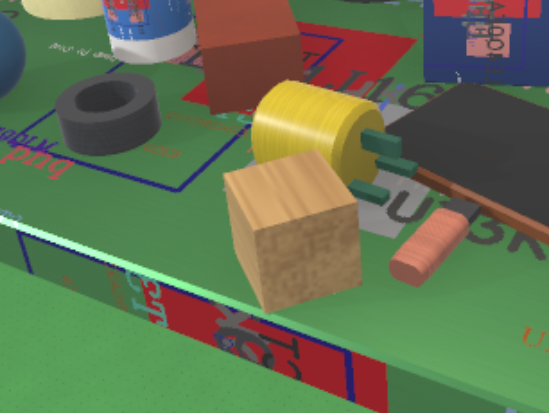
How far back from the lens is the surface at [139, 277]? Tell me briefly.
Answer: Close to 34.9 cm.
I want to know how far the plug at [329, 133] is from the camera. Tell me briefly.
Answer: It's 34.4 cm away.
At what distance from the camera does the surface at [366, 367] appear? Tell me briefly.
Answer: Somewhere near 30.6 cm.
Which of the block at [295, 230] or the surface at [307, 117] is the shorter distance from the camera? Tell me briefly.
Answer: It looks like the block at [295, 230] is nearer.
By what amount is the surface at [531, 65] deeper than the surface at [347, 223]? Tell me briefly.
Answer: Close to 11.5 cm.
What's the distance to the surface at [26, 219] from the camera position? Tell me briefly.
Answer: Close to 38.1 cm.
